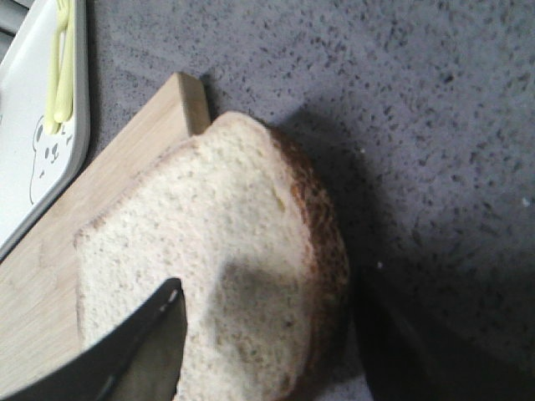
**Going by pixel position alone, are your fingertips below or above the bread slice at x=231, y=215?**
Below

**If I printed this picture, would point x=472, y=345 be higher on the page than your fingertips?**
No

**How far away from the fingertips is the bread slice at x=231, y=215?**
About 3.2cm

